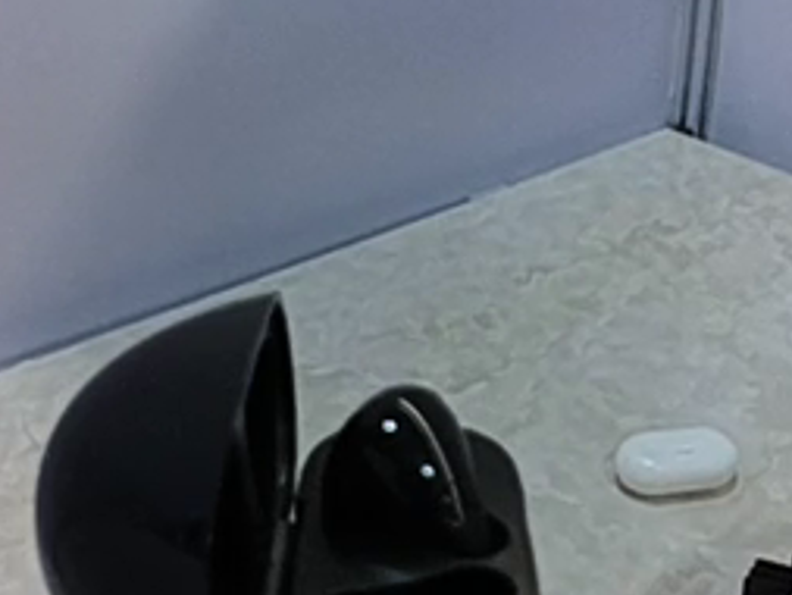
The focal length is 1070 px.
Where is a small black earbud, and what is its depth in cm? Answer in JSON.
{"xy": [399, 490], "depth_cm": 8.1}
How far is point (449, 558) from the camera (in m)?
0.08
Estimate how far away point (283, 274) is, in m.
0.76
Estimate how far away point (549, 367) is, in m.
0.65
